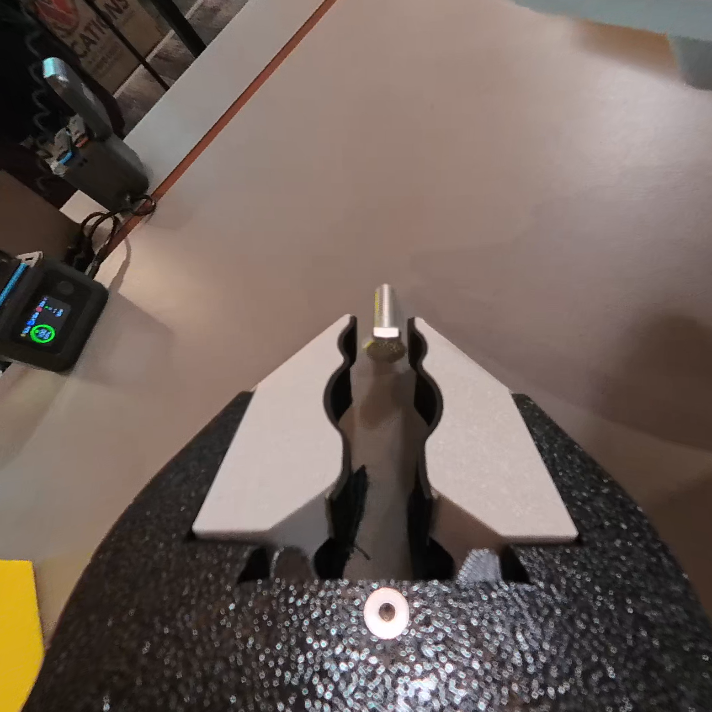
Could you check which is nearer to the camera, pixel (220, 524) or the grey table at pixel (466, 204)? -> It's pixel (220, 524).
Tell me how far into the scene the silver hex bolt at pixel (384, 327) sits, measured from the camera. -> About 14.1 cm.
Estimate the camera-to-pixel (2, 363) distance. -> Close to 43.0 cm.
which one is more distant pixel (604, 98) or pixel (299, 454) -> I think pixel (604, 98).
